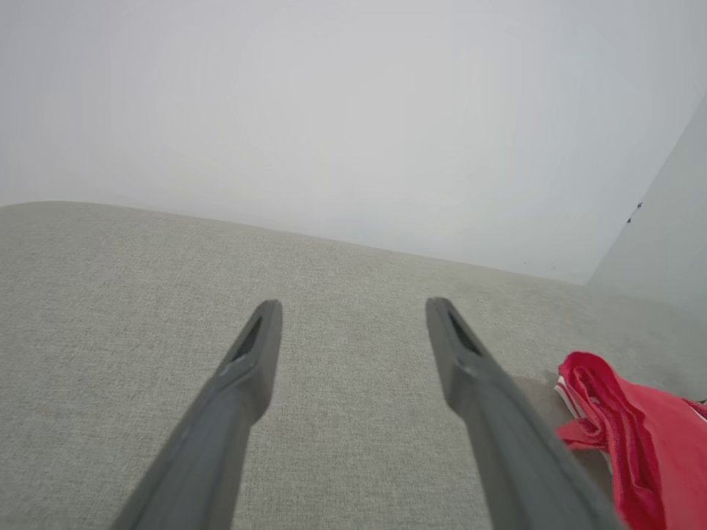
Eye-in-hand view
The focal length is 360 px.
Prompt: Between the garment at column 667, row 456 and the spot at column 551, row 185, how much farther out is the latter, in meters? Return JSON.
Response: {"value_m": 0.472}

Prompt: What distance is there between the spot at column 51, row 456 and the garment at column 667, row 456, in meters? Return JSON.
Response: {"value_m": 0.357}

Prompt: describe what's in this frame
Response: Two dark gripper fingers reach over a grey fabric-like surface with a folded red cloth item at the lower right and pale walls behind.

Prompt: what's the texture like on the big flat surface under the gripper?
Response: fine woven, fabric-like texture

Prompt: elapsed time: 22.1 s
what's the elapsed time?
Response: The elapsed time is 22.1 s.

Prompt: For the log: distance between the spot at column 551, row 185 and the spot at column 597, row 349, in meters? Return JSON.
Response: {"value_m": 0.405}

